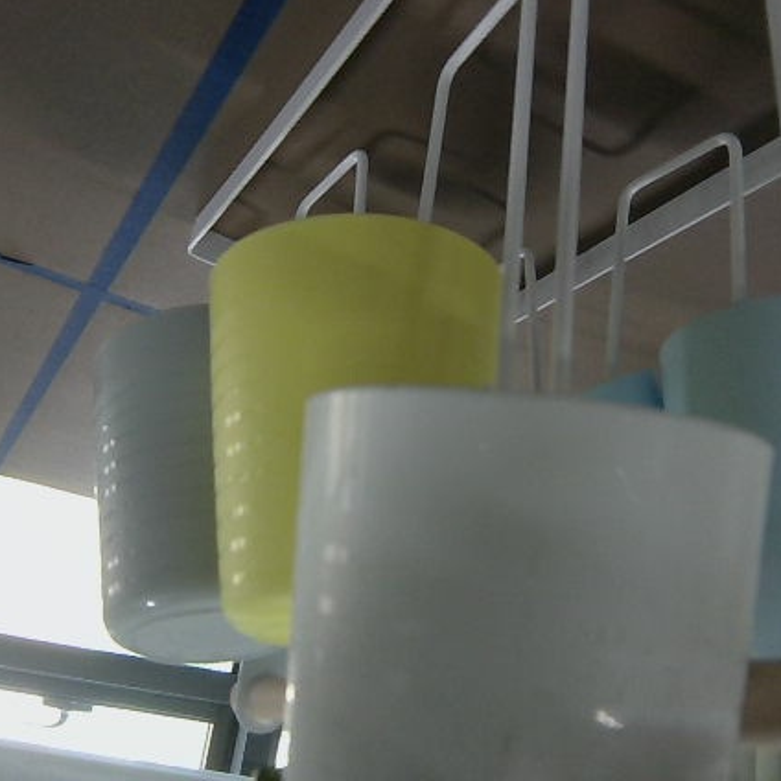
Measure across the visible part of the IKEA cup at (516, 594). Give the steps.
Real size ≈ 6.1 cm
Opposite edges: (297, 580), (749, 609)
Apparent size = √((749 − 297)² + (609 − 580)²) = 453 px
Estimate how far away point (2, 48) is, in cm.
26.8
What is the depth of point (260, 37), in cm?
25.1
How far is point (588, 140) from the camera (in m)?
0.27
